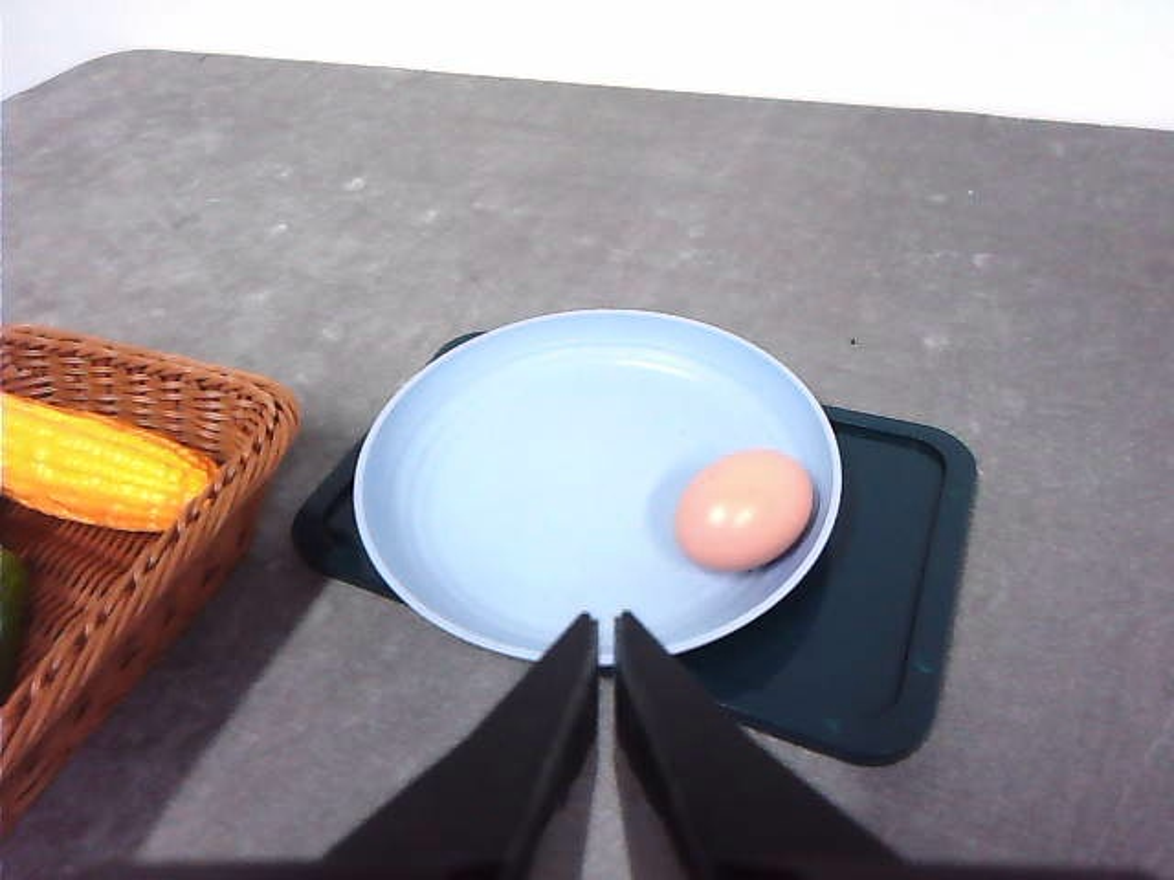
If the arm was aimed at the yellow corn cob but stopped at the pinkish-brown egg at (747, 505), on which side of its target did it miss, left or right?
right
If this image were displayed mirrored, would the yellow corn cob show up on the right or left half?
right
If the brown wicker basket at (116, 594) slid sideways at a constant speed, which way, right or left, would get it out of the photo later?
right
